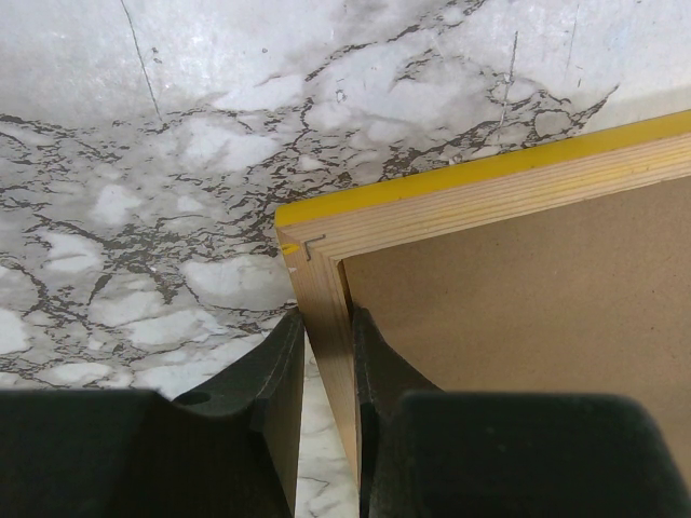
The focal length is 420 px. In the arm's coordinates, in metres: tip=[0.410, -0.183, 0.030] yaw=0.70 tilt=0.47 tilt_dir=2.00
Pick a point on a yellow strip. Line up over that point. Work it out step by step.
Yellow strip: at (665, 126)
Going straight down, the gripper lands at: (330, 317)
Offset right in the image ≈ 0.112 m
Offset up in the image ≈ 0.062 m
Image right, in the arm's axes = (cos(yaw), sin(yaw)) = (cos(0.70), sin(0.70)) = (0.765, 0.644)
Image up, in the arm's axes = (-sin(yaw), cos(yaw)) = (-0.644, 0.765)
Move = offset right × image right + offset up × image up = 0.112 × (0.765, 0.644) + 0.062 × (-0.644, 0.765) = (0.046, 0.120) m
Target = tip + move = (0.410, -0.183) + (0.046, 0.120) = (0.456, -0.063) m
Length of the move = √(0.046² + 0.120²) = 0.129 m
Already lined up (within 0.02 m)? 0.129 ≥ 0.02, so no
